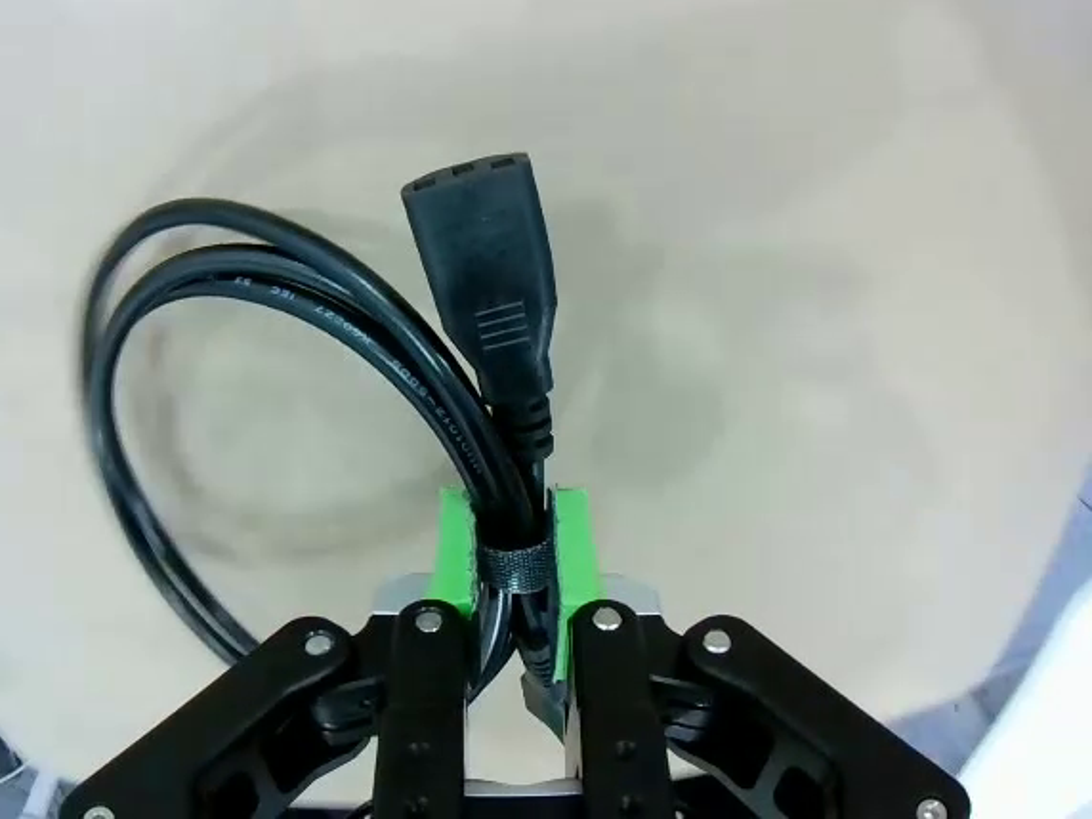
> Can I get the width of the plug? A rough figure will do.
About 20 mm, judging by the image.
